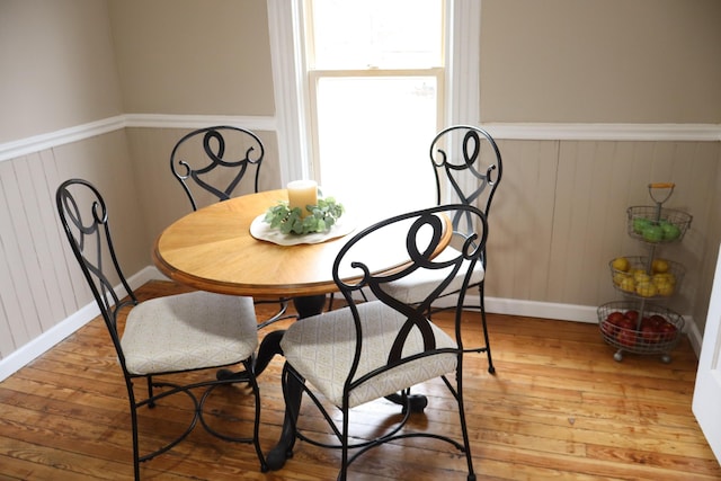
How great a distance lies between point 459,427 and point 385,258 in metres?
0.81

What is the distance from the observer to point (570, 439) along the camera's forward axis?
2.17m

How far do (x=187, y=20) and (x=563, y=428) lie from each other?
2.50 metres

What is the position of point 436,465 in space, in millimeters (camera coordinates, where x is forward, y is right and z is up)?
(2080, 256, -758)

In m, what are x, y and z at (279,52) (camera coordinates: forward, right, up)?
(2.94, -0.38, 0.89)

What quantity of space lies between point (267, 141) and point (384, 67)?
0.70m

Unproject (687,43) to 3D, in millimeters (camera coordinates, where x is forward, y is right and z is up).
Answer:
(2455, 1300, 783)

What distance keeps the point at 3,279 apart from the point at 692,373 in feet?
9.53

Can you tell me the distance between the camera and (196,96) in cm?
316

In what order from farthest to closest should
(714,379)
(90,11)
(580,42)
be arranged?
(90,11) → (580,42) → (714,379)

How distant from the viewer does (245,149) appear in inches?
125

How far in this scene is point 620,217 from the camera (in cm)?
277

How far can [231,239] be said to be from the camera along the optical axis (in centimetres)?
211

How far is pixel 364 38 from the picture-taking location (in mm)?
2861

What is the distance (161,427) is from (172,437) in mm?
83

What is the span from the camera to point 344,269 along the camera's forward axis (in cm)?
179

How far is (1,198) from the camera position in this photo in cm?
259

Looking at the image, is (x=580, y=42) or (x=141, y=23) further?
(x=141, y=23)

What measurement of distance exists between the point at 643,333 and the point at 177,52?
255 cm

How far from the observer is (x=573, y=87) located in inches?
104

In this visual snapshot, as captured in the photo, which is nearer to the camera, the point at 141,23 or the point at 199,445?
the point at 199,445

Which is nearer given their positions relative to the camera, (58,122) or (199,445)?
(199,445)

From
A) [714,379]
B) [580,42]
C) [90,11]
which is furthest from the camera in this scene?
[90,11]
